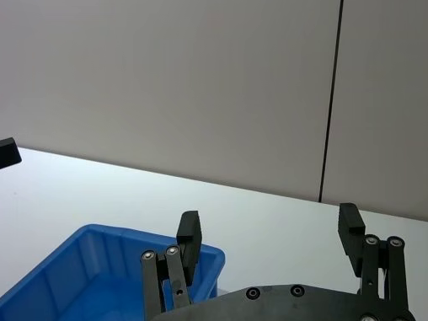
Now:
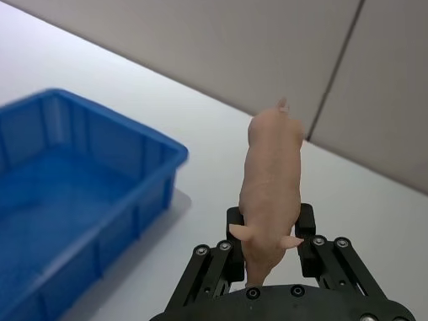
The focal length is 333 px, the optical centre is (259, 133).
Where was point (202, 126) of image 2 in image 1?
[220, 216]
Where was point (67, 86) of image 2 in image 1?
[86, 211]
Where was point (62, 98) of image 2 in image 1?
[95, 232]
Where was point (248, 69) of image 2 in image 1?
[247, 151]
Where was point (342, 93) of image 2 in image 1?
[338, 152]
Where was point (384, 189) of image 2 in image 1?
[403, 230]
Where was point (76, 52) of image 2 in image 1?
[84, 175]
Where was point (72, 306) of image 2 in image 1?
out of view
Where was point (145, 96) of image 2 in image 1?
[159, 201]
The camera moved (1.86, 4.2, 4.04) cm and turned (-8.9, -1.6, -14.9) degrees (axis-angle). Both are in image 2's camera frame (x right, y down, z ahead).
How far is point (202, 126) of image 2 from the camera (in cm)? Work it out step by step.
Same point in image 1: (220, 216)
Lens distortion: small
Corrected for the turn = (220, 216) rotated by (8.9, 1.6, 14.9) degrees = (217, 152)
Disparity in y = 152 - 126 = 26 px
Pixels from centre = 152 - 133 = 19 px
Depth = (focal length * move down - pixels from centre * move ahead) / disparity = (333 * 4.2 - 19 * 4.04) / 26 = (1398.6 - 76.76) / 26 = 1321.84 / 26 = 50.8 cm
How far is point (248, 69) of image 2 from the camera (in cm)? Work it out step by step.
Same point in image 1: (247, 151)
Lens distortion: small
Corrected for the turn = (247, 151) rotated by (8.9, 1.6, 14.9) degrees = (259, 97)
Disparity in y = 97 - 69 = 28 px
Pixels from centre = 97 - 133 = -36 px
Depth = (focal length * move down - pixels from centre * move ahead) / disparity = (333 * 4.2 - (-36) * 4.04) / 28 = (1398.6 - (-145.44)) / 28 = 1544.04 / 28 = 55.1 cm
